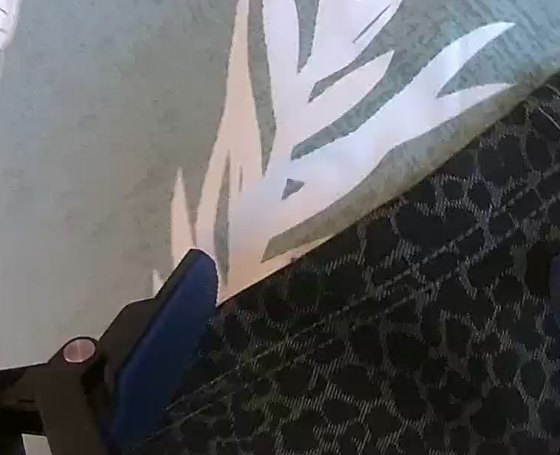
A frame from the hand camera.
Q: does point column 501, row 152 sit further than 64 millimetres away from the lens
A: yes
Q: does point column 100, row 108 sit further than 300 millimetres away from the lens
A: no
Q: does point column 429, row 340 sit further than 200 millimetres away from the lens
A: no
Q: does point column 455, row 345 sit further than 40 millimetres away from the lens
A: yes
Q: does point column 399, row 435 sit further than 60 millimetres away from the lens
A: yes
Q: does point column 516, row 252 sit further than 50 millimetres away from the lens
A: yes
